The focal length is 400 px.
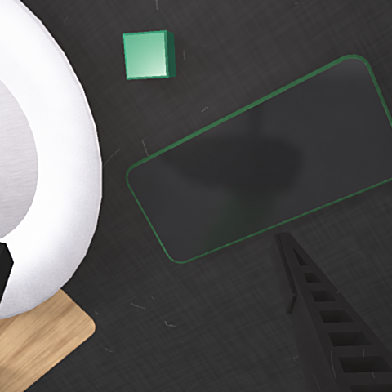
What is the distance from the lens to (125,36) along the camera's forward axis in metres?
0.22

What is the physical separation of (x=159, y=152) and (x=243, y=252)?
0.292 ft

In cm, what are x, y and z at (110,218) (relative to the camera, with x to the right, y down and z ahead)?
(-6.1, 1.6, 28.1)

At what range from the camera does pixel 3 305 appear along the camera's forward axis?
0.29 metres

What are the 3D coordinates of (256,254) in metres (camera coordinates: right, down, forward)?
(0.040, 0.040, 0.274)

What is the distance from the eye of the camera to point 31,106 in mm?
256

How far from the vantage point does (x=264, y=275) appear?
0.28 m

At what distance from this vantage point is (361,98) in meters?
0.23

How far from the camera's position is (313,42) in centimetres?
23.0

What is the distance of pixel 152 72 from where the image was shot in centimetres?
22.3

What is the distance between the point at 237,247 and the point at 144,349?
0.12 meters

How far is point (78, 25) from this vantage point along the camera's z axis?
0.24 meters

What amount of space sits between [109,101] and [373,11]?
160mm

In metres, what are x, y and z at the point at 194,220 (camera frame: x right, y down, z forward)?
(-0.002, 0.016, 0.264)

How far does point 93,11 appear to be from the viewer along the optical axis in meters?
0.24

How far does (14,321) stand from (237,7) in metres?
0.29
